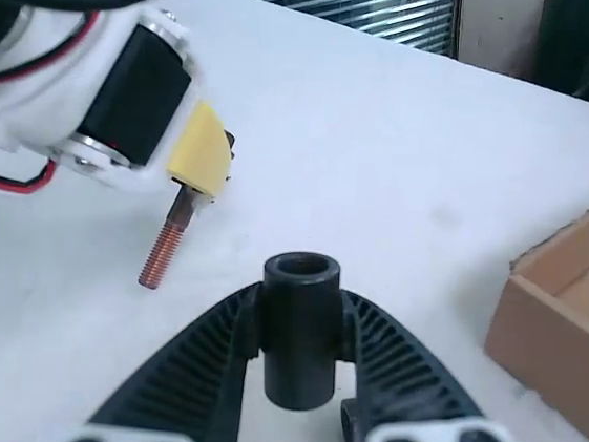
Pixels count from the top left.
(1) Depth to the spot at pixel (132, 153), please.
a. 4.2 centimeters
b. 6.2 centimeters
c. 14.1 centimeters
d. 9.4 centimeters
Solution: c
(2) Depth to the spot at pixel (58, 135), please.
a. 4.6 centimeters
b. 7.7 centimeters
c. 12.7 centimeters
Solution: c
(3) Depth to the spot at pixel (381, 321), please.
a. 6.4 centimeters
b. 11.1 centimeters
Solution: b
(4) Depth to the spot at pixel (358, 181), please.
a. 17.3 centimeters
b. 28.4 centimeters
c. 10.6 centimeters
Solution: b
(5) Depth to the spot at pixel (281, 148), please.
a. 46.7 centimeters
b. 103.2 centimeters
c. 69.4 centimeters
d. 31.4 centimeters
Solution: d
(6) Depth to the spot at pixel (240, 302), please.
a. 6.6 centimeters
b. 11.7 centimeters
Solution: b
